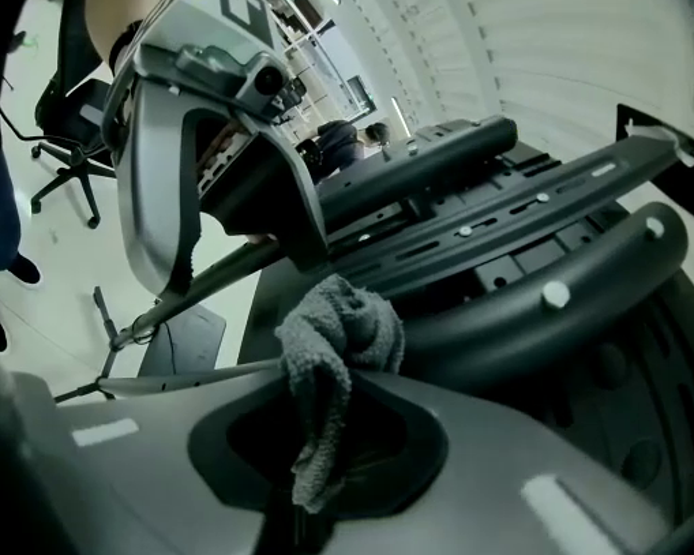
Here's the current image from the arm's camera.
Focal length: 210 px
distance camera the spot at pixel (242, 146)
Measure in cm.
10.9 centimeters
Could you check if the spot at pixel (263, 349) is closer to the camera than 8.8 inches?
no
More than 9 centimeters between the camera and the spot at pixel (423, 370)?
yes
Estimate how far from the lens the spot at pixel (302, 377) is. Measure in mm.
73 millimeters
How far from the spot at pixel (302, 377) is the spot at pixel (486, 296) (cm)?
10.6 centimeters
